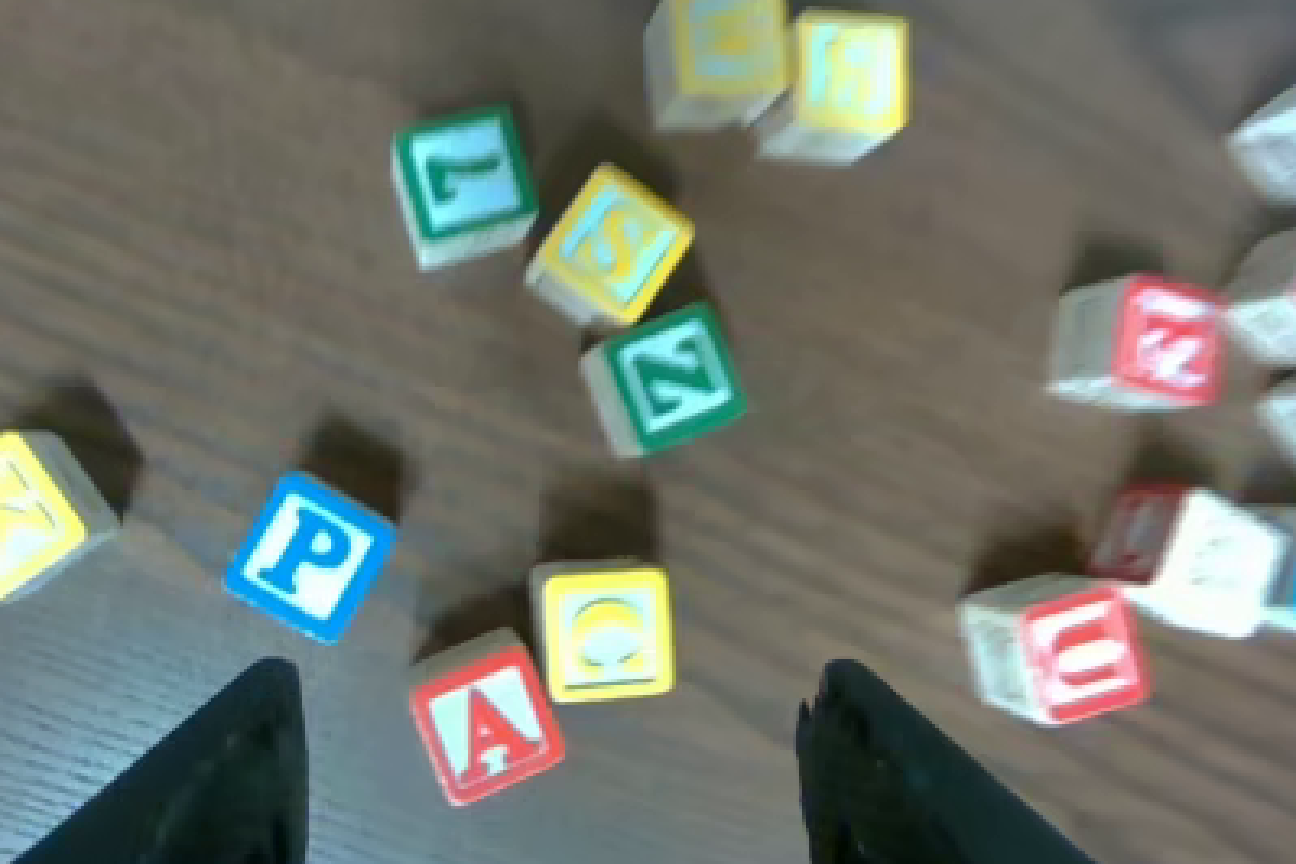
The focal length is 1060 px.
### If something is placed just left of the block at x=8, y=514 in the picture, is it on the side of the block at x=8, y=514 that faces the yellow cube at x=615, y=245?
no

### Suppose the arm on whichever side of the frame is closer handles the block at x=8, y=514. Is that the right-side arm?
no

